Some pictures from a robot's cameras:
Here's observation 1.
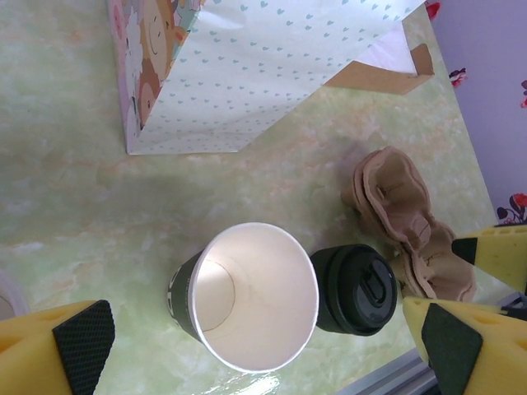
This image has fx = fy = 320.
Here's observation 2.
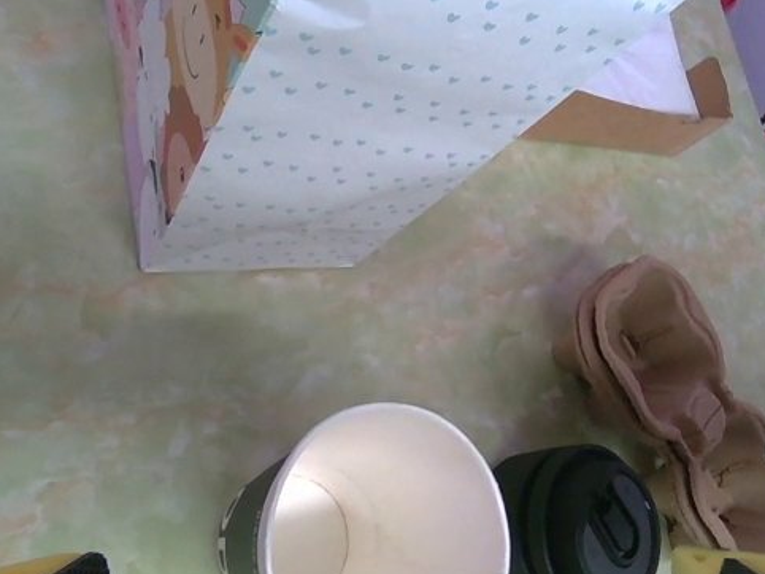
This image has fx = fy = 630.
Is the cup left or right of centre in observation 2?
Right

